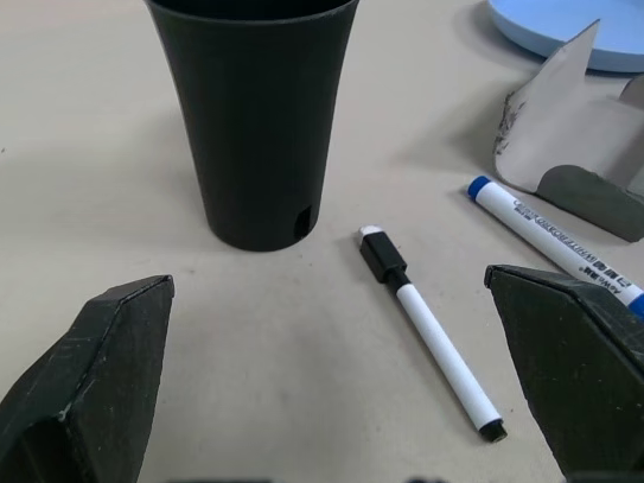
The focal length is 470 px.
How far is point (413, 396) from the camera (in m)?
0.162
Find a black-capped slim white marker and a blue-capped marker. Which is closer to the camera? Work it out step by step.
Black-capped slim white marker: pixel (387, 265), depth ≈ 18.9 cm
Blue-capped marker: pixel (524, 221), depth ≈ 21.0 cm
Comparison: 18.9 < 21.0
Answer: black-capped slim white marker
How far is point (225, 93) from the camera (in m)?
0.150
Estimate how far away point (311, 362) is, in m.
0.170
